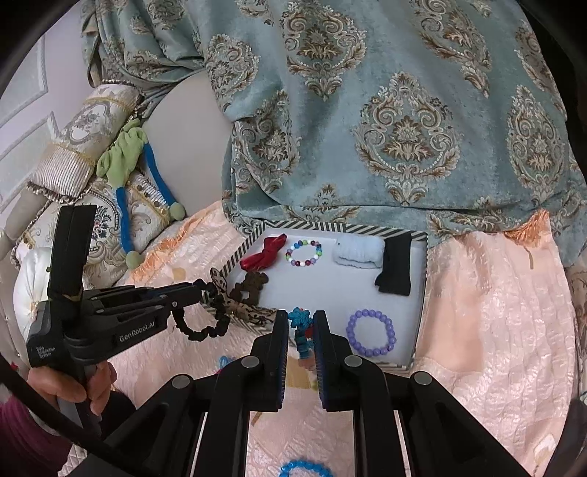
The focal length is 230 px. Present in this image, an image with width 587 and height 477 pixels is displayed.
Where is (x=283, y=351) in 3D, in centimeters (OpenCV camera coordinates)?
(-0.5, 3.8, 8.9)

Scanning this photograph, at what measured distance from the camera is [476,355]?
18.9cm

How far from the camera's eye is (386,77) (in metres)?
0.30

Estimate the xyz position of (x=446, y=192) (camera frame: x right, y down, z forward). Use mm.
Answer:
(280, -127, 339)

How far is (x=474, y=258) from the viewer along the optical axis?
0.29 meters

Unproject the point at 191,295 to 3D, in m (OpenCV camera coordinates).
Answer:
(-0.102, 0.035, 0.204)

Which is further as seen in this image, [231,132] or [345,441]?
[231,132]

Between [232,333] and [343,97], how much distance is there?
485 millimetres

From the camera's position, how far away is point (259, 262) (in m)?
0.40

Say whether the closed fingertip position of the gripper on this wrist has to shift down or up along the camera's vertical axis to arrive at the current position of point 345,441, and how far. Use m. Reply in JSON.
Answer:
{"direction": "down", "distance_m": 0.153}

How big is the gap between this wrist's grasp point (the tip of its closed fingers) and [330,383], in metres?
0.06

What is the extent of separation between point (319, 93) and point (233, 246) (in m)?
0.38

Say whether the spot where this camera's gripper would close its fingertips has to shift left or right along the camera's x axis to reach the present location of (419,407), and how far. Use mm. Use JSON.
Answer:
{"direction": "right", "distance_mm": 37}

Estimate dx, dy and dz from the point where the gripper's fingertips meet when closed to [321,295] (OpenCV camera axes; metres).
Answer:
(0.039, 0.017, 0.209)

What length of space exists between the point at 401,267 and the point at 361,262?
0.214ft

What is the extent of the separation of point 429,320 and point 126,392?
0.51 m

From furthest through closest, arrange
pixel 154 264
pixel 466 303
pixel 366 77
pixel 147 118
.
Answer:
pixel 147 118 → pixel 154 264 → pixel 366 77 → pixel 466 303

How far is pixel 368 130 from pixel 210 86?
46.0 cm

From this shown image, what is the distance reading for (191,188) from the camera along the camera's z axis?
2.456 feet

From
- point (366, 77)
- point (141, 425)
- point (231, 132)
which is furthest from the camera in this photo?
point (231, 132)

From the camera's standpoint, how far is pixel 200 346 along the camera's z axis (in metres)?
0.32

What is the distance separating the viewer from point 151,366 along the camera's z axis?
30.6 cm

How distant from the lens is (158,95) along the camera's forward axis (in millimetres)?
600

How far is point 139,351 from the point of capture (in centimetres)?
31.7

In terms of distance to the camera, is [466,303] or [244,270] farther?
[244,270]

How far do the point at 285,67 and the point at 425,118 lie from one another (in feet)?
0.97

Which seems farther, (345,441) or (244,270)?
(244,270)
